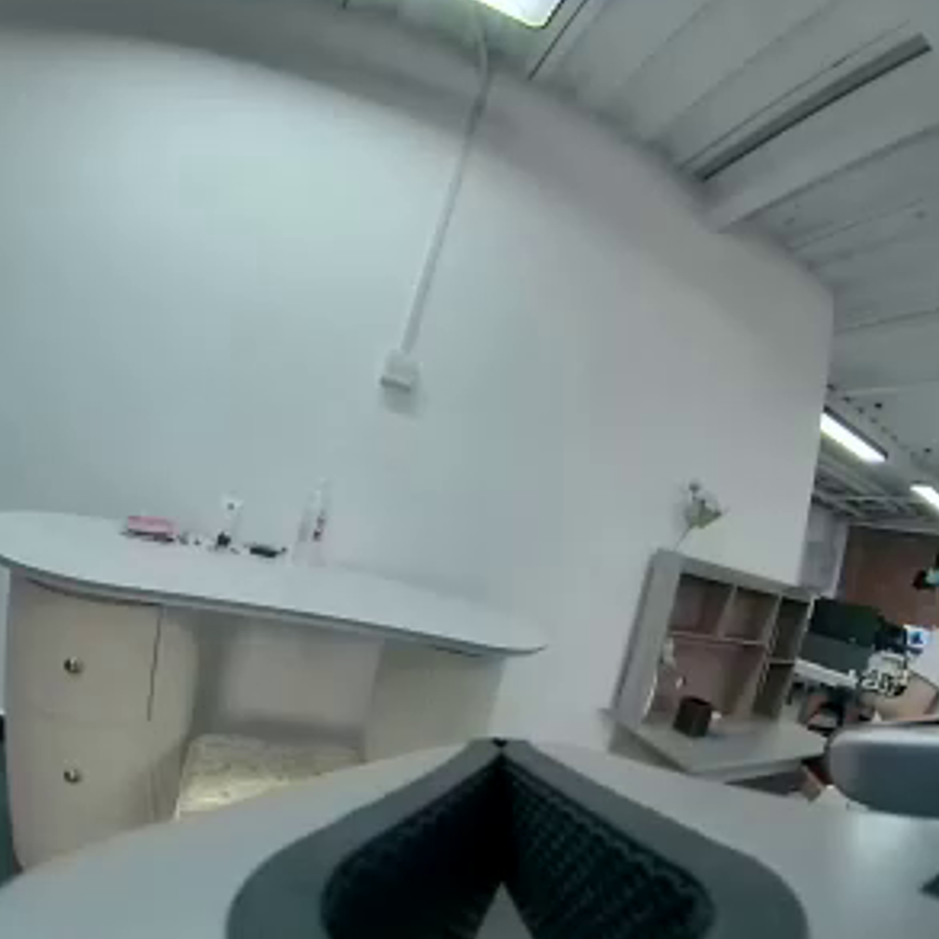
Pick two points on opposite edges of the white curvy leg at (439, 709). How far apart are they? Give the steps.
Real span ≈ 25.1 cm
Endpoints: (373, 699), (487, 717)
Apparent span = sqrt((487 - 373)^2 + (717 - 699)^2) = 115 px
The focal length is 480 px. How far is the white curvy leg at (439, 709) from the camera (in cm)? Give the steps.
Depth = focal length * real span / apparent span = 480 * 25.1 / 115 = 104.8 cm
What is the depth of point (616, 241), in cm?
157.5
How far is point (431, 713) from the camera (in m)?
0.966
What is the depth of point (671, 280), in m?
1.673
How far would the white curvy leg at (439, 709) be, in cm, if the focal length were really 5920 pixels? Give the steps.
Depth = focal length * real span / apparent span = 5920 * 25.1 / 115 = 1292.1 cm
